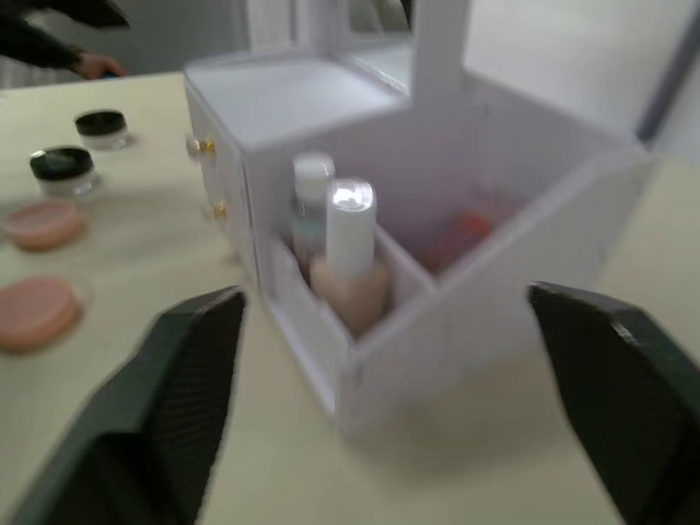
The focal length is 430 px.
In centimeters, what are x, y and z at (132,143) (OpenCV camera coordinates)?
(-26.4, -13.7, 51.8)

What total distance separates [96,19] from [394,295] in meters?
0.336

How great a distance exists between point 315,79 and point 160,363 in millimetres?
309

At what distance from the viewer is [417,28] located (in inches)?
9.71

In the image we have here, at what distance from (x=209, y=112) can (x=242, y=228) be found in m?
0.081

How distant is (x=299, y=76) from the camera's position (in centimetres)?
34.0

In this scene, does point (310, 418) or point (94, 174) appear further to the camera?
point (94, 174)

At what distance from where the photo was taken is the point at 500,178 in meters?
0.310

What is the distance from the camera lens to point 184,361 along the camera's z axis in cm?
6.6

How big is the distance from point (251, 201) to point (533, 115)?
18.1 centimetres

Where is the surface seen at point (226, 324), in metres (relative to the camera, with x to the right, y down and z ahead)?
(-0.025, 0.014, 0.087)

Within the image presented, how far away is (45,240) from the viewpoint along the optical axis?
0.356 metres

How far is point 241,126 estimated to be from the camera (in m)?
0.262

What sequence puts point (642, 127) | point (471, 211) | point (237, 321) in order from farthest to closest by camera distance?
point (642, 127) > point (471, 211) > point (237, 321)

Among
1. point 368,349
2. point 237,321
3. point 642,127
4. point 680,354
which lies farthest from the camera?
point 642,127

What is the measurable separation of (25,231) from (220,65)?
0.216 m

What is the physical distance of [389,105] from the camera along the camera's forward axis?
27.9cm

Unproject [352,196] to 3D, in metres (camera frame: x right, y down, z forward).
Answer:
(0.001, -0.030, 0.211)

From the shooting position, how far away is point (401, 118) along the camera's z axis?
27.9 centimetres

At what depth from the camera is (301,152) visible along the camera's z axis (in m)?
0.255

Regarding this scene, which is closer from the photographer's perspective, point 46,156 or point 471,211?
point 471,211

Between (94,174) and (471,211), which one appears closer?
(471,211)

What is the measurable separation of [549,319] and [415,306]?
11.4 centimetres
